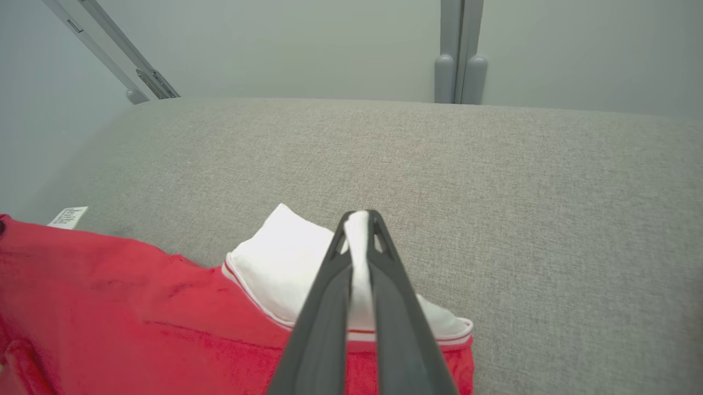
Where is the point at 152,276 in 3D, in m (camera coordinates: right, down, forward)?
(-0.147, 0.059, 0.200)

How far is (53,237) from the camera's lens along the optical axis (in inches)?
8.63

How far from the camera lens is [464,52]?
54.0 cm

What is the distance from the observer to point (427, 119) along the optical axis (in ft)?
0.972

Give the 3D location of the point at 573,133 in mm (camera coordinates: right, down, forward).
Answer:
(206, -59, 243)

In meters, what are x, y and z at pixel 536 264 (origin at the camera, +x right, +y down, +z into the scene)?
(0.129, 0.046, 0.183)

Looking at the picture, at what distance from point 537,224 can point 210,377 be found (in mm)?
259

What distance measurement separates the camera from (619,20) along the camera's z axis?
0.400 m

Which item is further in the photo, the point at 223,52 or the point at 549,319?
the point at 223,52

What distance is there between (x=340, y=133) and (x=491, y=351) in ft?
0.794

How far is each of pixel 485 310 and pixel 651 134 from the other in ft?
0.746

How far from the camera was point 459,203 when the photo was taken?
222mm

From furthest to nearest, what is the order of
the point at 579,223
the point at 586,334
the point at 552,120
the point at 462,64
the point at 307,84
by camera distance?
the point at 307,84 > the point at 462,64 > the point at 552,120 > the point at 579,223 > the point at 586,334

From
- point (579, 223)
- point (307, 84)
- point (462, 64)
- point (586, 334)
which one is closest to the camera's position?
point (586, 334)

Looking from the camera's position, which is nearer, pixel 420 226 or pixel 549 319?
pixel 549 319

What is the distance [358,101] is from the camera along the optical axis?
34.4cm

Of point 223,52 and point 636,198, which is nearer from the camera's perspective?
point 636,198

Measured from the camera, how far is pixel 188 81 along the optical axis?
91.1 cm

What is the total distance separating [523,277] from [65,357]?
36.4 centimetres

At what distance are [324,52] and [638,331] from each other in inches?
27.40

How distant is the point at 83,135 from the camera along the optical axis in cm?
74.7

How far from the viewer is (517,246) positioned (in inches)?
7.58

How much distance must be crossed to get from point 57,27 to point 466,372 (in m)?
1.112
